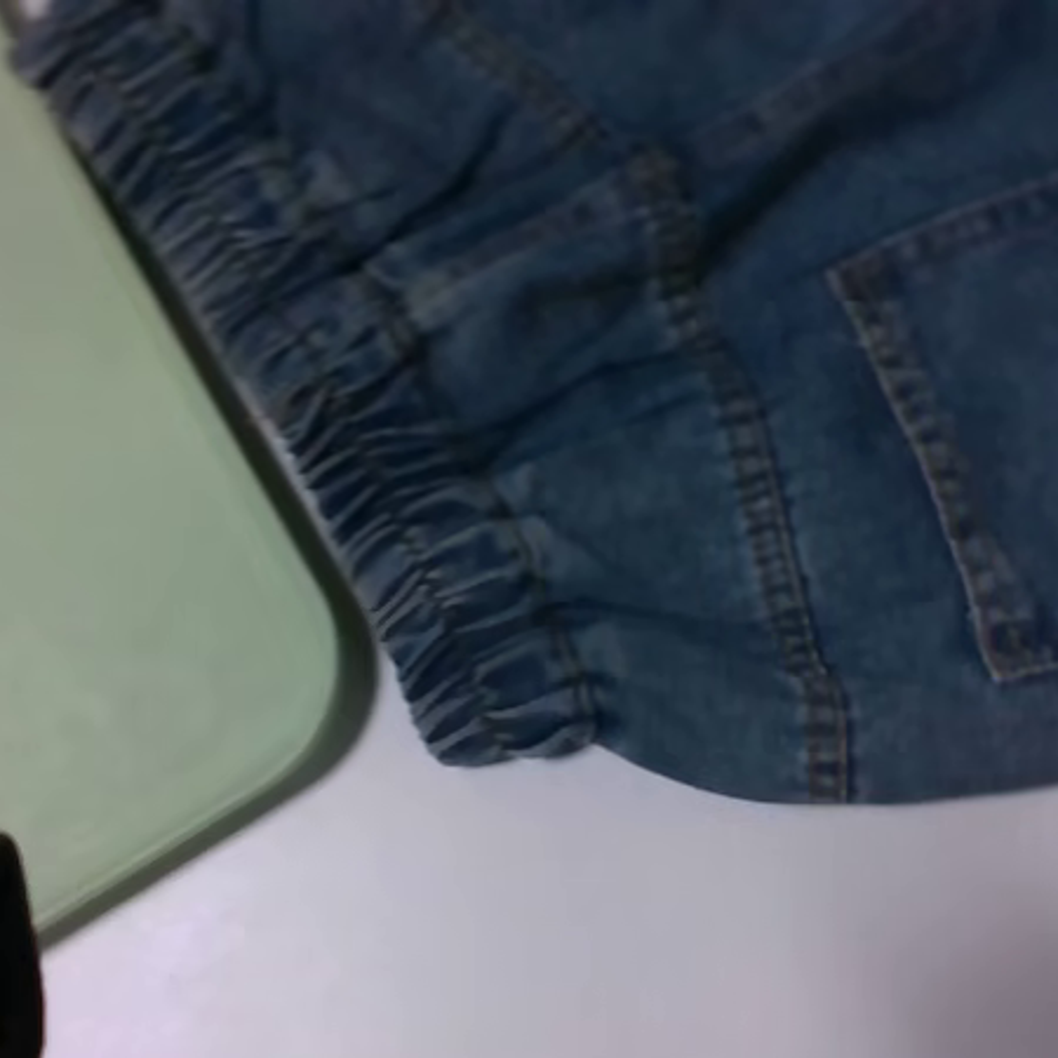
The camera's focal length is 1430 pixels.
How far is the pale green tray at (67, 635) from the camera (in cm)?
38.1
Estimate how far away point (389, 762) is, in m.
0.346
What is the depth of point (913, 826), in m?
0.330
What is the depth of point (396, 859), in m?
0.341
